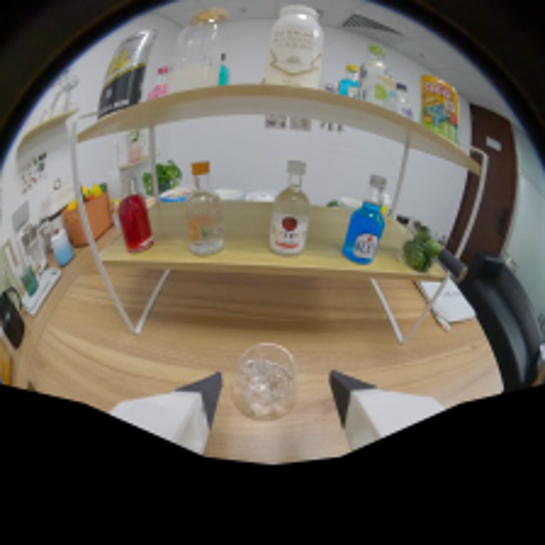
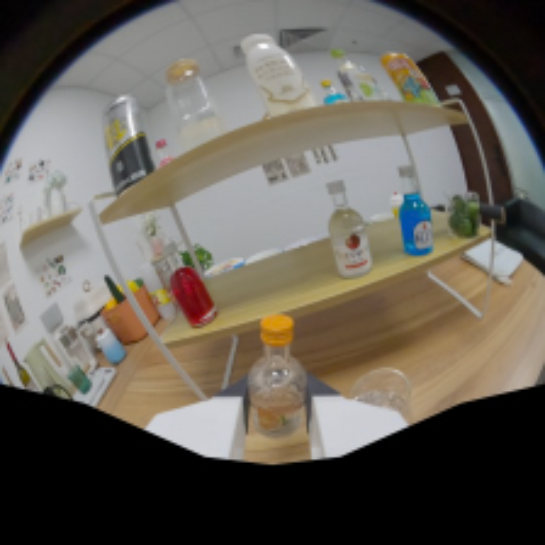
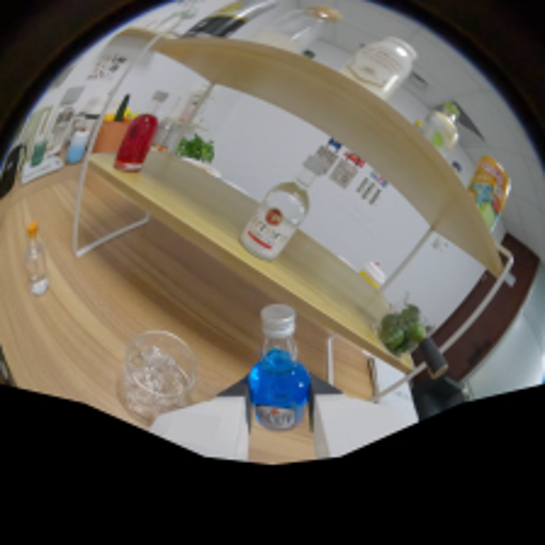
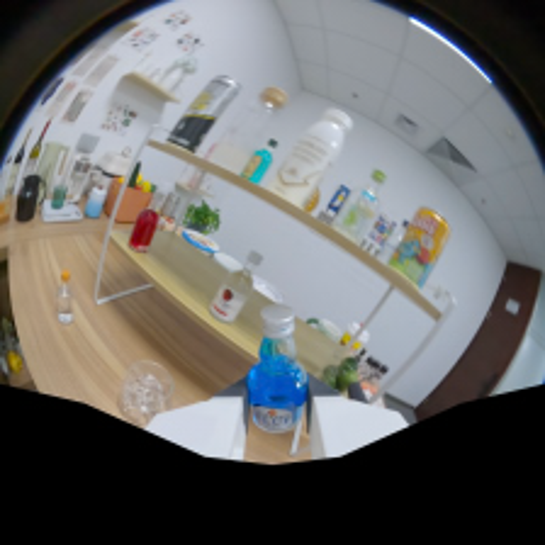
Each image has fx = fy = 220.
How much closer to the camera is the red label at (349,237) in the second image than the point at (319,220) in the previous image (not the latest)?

175.0 cm

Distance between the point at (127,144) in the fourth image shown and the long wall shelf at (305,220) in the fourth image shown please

114.3 cm

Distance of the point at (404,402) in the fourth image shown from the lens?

205.7 cm

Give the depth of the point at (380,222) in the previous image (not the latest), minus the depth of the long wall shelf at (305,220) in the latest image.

162.9 cm

